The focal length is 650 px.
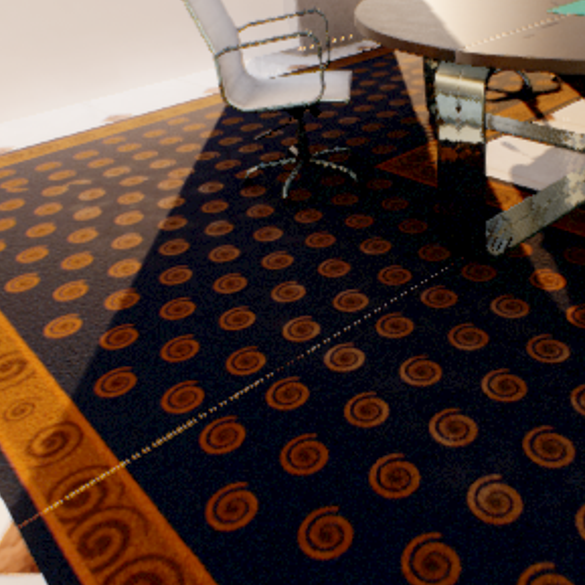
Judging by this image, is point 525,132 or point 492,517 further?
point 525,132

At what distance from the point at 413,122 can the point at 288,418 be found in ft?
7.76

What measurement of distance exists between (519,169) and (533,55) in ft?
3.98

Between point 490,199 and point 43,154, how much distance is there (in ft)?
8.57

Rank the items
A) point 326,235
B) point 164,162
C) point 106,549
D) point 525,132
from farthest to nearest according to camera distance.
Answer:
point 164,162
point 525,132
point 326,235
point 106,549

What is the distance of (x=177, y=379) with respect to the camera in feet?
6.44

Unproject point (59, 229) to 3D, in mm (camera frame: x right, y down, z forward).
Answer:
(-986, -288, 2975)

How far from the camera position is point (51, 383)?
2044 mm

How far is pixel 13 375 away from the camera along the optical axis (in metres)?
2.11

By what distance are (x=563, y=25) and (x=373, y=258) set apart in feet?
3.43

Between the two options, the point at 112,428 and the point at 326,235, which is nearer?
the point at 112,428

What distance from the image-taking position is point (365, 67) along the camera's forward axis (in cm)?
478

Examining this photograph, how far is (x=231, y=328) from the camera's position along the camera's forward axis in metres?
2.13

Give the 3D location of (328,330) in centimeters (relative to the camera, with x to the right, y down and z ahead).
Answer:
(13, 11, 204)

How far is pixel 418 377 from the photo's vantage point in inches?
70.7

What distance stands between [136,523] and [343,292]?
38.6 inches

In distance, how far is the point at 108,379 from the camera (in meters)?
2.02

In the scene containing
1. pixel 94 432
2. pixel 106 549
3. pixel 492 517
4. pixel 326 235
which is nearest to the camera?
pixel 492 517

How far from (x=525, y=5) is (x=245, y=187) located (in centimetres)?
148

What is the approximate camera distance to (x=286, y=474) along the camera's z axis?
1593 mm

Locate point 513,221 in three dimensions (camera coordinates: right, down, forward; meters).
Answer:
(0.87, -0.28, 2.43)

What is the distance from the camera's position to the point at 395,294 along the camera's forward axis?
2151 mm

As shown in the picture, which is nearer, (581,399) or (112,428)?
(581,399)
